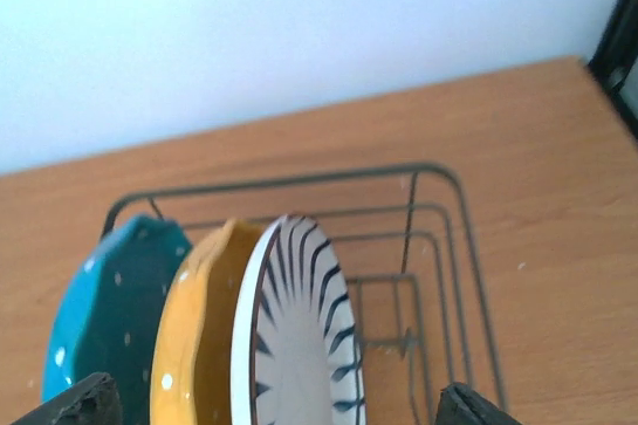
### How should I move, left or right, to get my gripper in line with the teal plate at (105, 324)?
Left.

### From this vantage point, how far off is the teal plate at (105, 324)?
Approx. 22.7 centimetres.

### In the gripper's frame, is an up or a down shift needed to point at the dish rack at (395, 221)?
Down.

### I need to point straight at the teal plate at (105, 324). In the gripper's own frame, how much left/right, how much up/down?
Left by 8.6 centimetres / down by 6.9 centimetres.

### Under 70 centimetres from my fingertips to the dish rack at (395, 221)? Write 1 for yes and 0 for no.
1

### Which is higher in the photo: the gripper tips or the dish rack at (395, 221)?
The dish rack at (395, 221).

